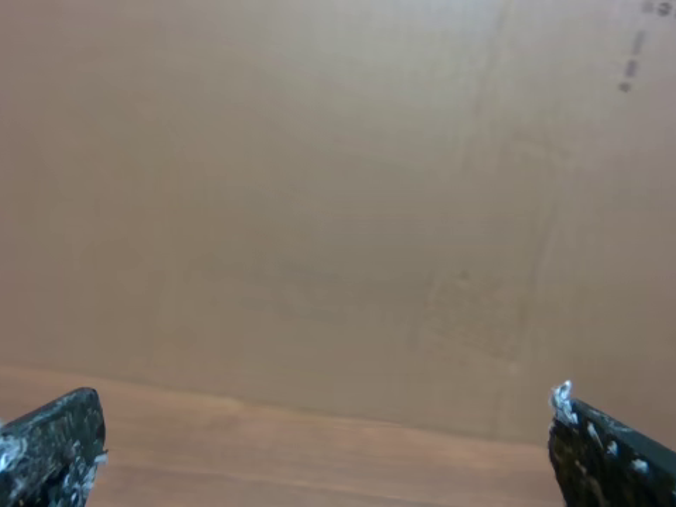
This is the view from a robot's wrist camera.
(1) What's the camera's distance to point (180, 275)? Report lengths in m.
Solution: 0.620m
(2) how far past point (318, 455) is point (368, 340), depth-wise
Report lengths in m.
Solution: 0.096m
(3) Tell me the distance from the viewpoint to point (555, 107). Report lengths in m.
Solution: 0.607m
